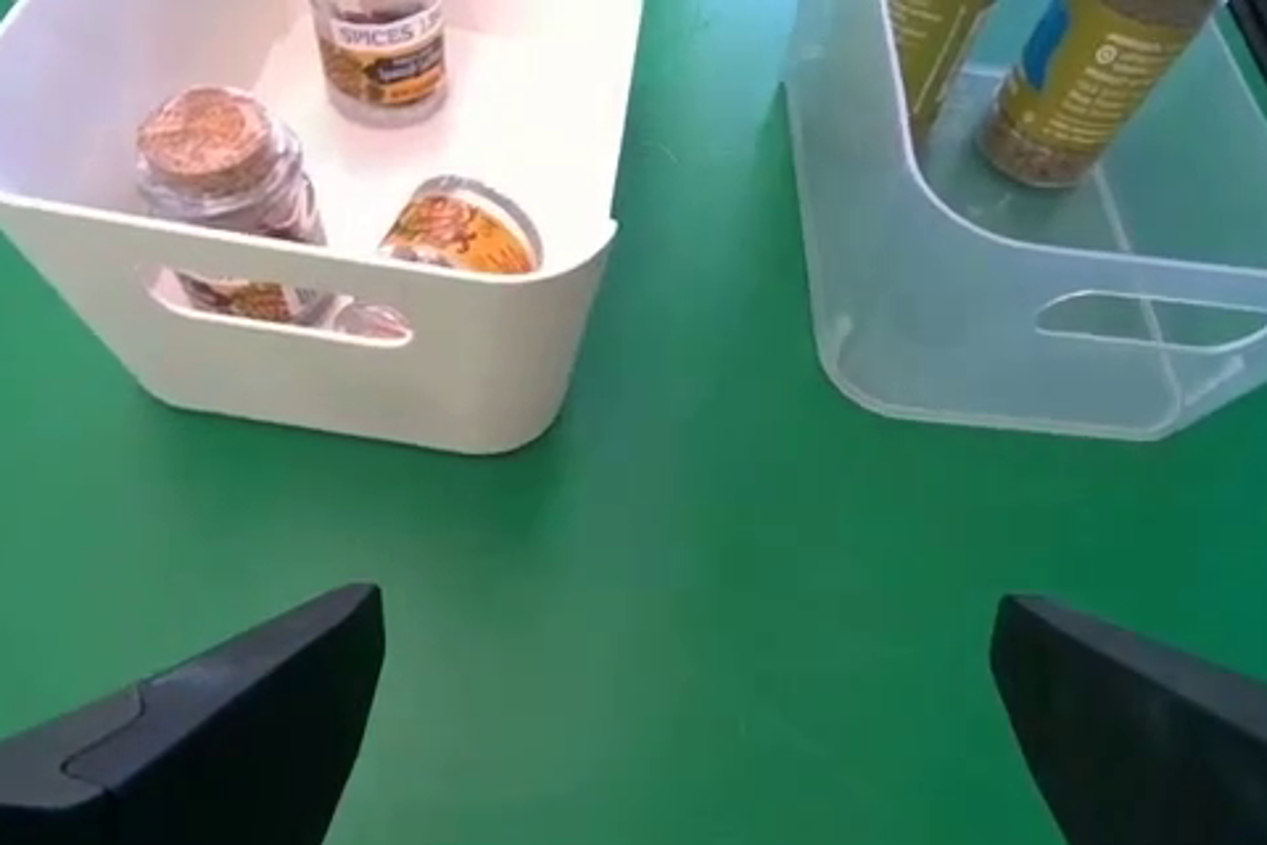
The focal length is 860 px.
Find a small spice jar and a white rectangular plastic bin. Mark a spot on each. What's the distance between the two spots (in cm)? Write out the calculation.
Small spice jar: at (360, 46), depth: about 26.6 cm
White rectangular plastic bin: at (946, 249), depth: about 19.7 cm
Offset in the image plane: about 17.5 cm
Depth offset = 26.6 - 19.7 = 6.9 cm
Straight-line distance = sqrt(offset in the image plane^2 + depth offset^2) = sqrt(17.5^2 + 6.9^2) = 18.8 cm
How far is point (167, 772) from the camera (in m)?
0.064
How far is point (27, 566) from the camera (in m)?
0.212
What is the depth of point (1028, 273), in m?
0.194
